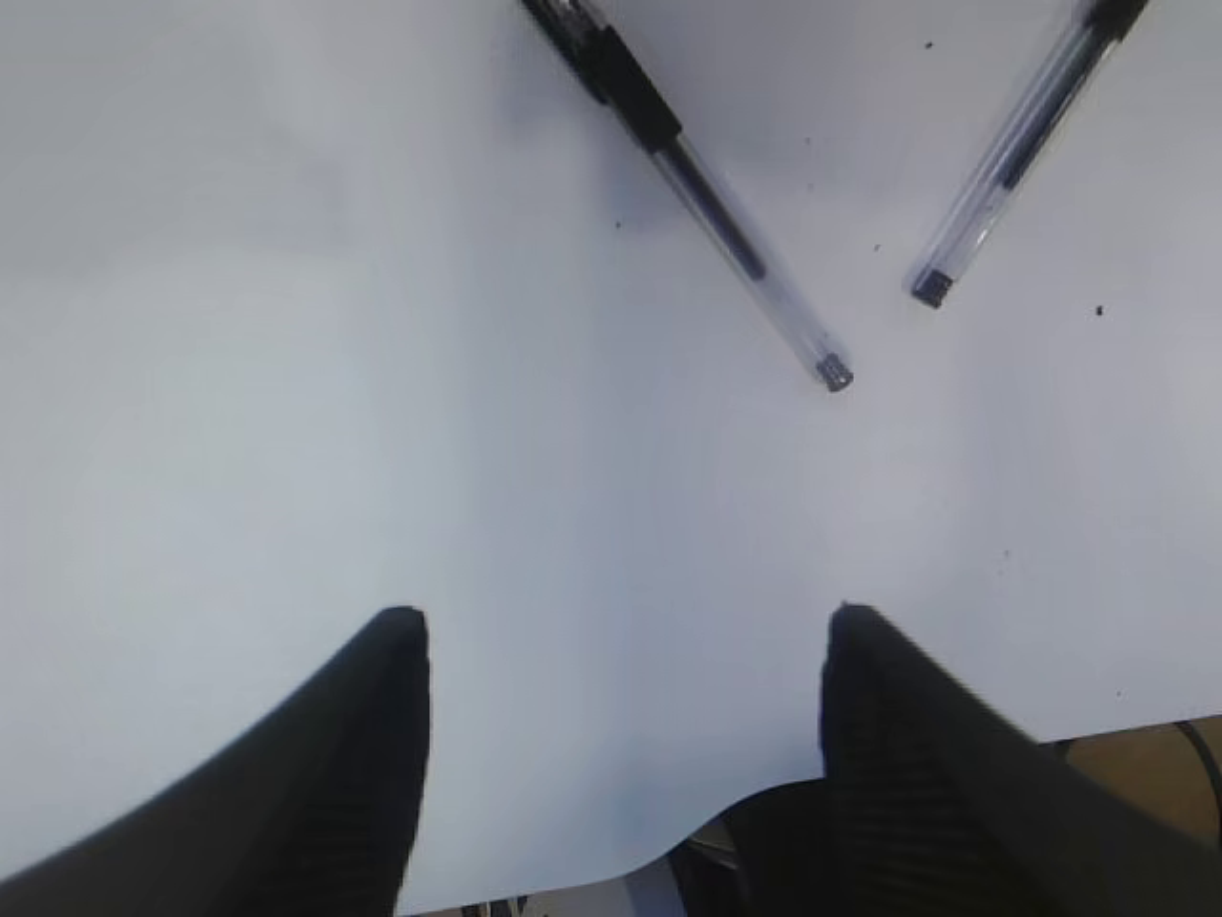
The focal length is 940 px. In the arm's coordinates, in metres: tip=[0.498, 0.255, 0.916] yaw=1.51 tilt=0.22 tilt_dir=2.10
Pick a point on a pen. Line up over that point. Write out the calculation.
Pen: pixel (592, 46)
Spot straight below the gripper: (530, 417)
Gap right in the image ≈ 0.015 m
Gap up in the image ≈ 0.093 m
Image right, in the arm's axes = (cos(yaw), sin(yaw)) = (cos(1.51), sin(1.51)) = (0.061, 0.998)
Image up, in the arm's axes = (-sin(yaw), cos(yaw)) = (-0.998, 0.061)
Move = gap right * image right + gap up * image up = 0.015 * (0.061, 0.998) + 0.093 * (-0.998, 0.061) = (-0.092, 0.021) m
Target = tip + move = (0.498, 0.255) + (-0.092, 0.021) = (0.406, 0.276) m
Length of the move = sqrt((-0.092)^2 + 0.021^2) = 0.094 m
Lined up before moving (within 0.02 m)? 0.094 >= 0.02, so no
